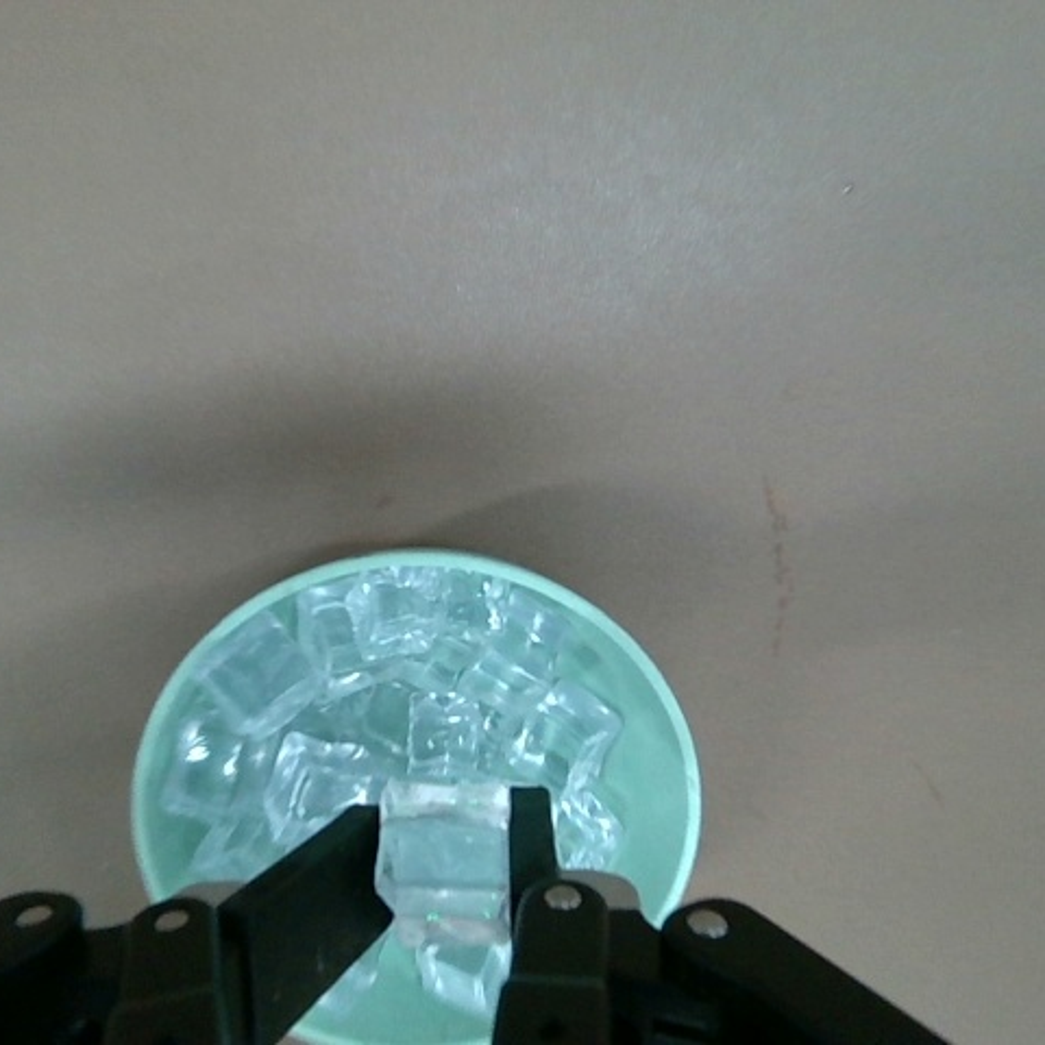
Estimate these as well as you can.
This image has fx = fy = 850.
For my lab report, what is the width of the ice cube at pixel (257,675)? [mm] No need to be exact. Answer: about 23 mm
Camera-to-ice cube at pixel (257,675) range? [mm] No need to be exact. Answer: about 205 mm
